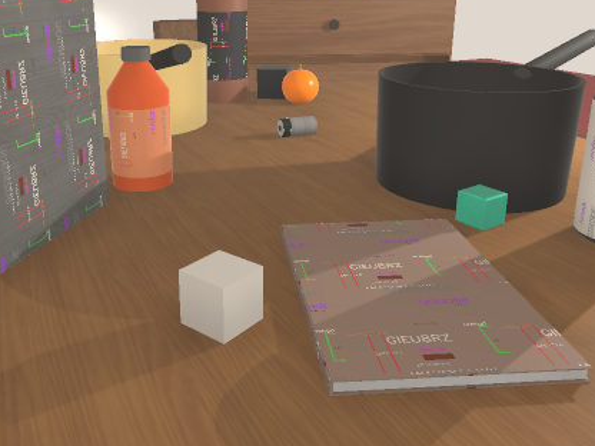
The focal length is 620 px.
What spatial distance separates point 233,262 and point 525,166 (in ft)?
1.036

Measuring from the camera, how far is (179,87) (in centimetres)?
82.7

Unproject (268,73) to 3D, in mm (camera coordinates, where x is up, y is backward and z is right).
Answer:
(265, -1071, -51)

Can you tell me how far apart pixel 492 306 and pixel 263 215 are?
23.3 cm

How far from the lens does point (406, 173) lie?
618 millimetres

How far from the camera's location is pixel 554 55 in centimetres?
73.1

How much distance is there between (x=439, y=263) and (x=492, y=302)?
0.194ft

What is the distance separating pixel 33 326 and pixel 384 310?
226 millimetres

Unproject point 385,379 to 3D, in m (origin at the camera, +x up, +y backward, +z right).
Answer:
(-0.083, -0.346, 0.046)

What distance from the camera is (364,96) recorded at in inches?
43.97

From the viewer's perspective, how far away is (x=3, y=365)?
35.8 cm

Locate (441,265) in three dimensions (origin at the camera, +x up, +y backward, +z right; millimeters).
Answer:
(-30, -473, 106)

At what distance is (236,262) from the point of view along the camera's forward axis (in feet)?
1.324

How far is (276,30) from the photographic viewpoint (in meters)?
1.595

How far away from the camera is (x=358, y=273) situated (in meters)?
0.457

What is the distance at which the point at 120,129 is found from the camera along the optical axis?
0.607 meters
